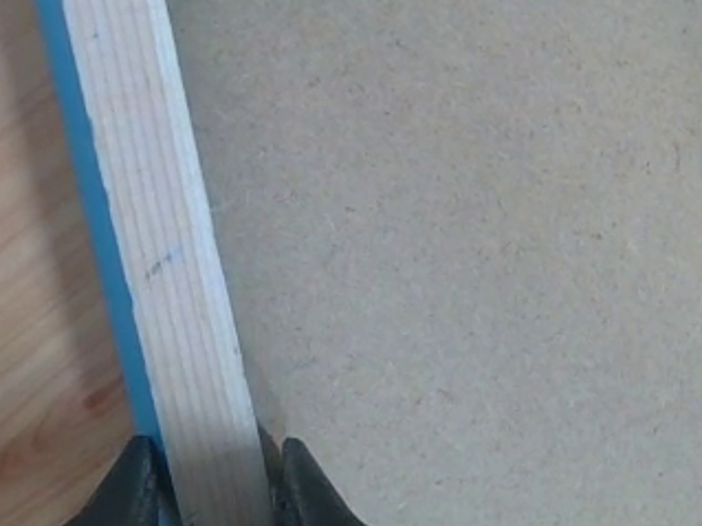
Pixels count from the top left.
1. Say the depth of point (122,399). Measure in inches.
about 5.8 in
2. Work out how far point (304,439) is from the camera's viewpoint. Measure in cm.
about 15.5 cm
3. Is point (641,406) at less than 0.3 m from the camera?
yes
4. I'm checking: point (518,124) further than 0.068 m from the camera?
yes
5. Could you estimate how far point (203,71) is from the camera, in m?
about 0.146 m
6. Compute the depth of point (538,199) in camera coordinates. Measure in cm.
about 17.1 cm
